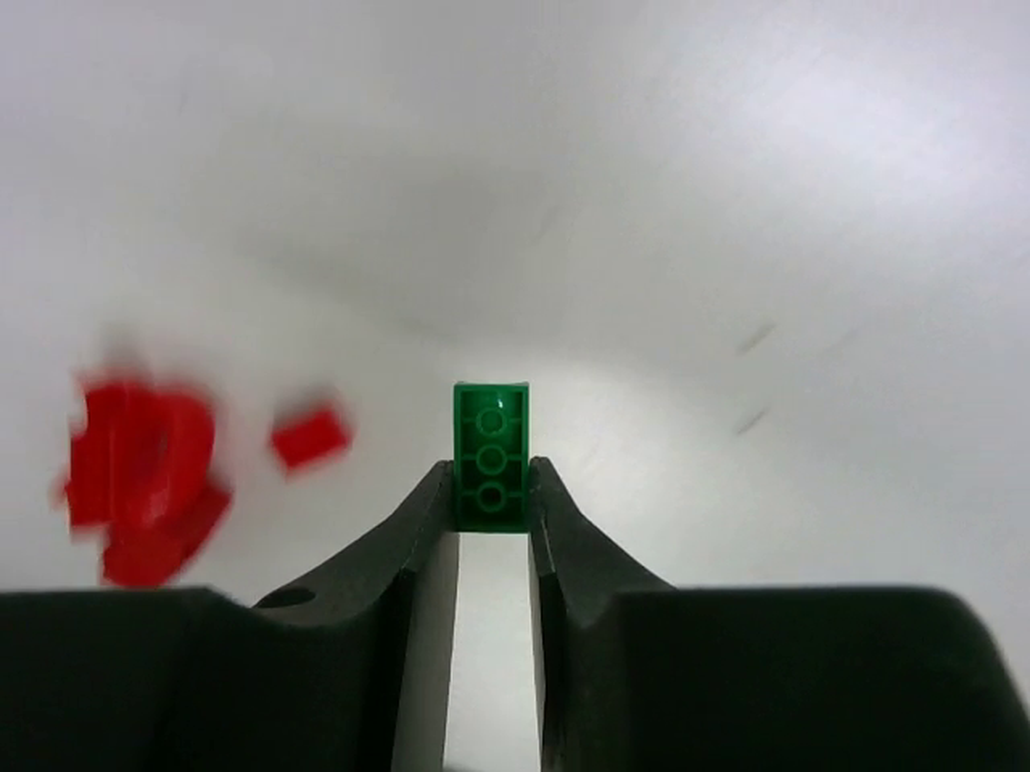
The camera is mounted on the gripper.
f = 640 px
- If the small red lego @ (316, 435) drifted to the left in the image, would it gain clearance from the green lego brick @ (491, 410)?
a) yes b) no
- a
- Using pixel coordinates with the origin at the top-left corner, does the green lego brick @ (491, 410) have a larger x value than the small red lego @ (316, 435)?
a) no b) yes
- b
- Which of the green lego brick @ (491, 410) or the small red lego @ (316, 435) would a ball rolled straight from the camera at constant speed hit first, if aimed at each in turn?
a) the small red lego b) the green lego brick
- b
- If the small red lego @ (316, 435) were perfectly sharp in this shot, would any blur on the green lego brick @ (491, 410) come from it being behind the focus or in front of the focus?
a) in front of the focus b) behind the focus
- a
